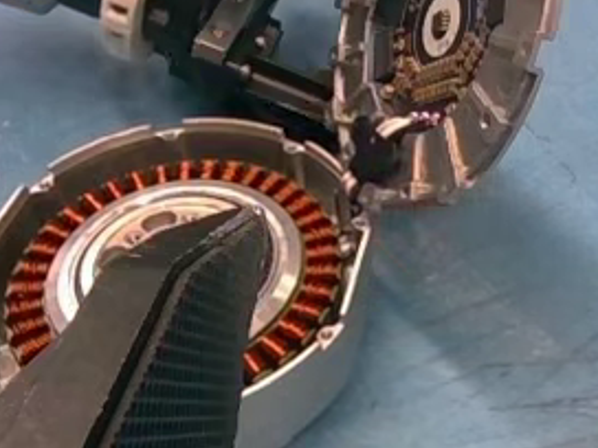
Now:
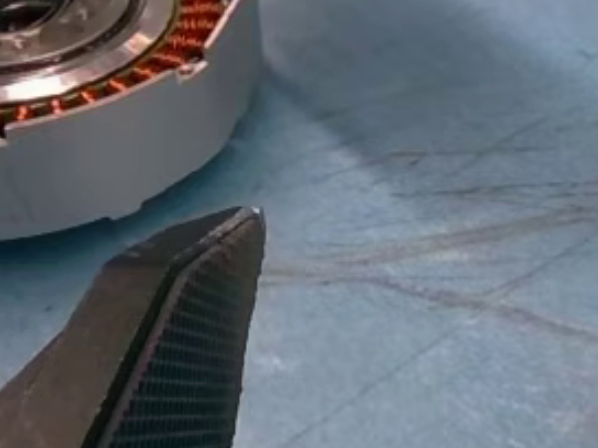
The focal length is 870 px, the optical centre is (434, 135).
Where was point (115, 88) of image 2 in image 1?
[270, 349]
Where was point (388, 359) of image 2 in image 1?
out of view
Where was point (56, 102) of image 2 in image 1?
hidden
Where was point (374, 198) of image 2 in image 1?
[472, 413]
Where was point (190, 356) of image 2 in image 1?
on the gripper
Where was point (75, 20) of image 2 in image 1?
hidden
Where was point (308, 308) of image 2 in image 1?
out of view
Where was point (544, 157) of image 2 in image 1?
out of view
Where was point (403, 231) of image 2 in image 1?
[498, 447]
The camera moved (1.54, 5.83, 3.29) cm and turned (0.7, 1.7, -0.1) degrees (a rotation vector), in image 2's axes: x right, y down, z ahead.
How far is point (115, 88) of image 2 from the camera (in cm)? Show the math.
In image 1: (270, 349)
Lens distortion: small
Corrected for the turn = (270, 349) rotated by (-0.7, -1.7, 0.1) degrees = (242, 361)
Parallax in y = 361 - 88 = 273 px
Pixels from centre = 361 - 135 = 226 px
Depth = (focal length · move down - pixels from centre · move ahead) / parallax = (870 · 5.83 - 226 · 3.29) / 273 = (5072.1 - 743.54) / 273 = 4328.56 / 273 = 15.9 cm
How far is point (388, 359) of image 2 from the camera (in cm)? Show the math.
In image 1: out of view, so can't triangulate
Depth ≈ 15.2 cm
